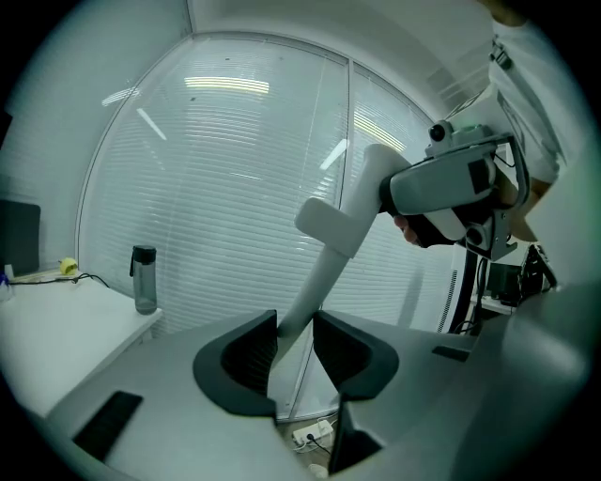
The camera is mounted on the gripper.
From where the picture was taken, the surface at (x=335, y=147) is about 50.5 cm away.
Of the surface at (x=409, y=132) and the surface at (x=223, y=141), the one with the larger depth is the surface at (x=409, y=132).
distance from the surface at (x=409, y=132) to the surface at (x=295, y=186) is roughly 85.8 cm
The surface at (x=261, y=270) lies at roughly 47.0 cm from the camera.
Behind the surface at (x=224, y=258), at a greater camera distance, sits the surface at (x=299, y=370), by 6.8 cm.
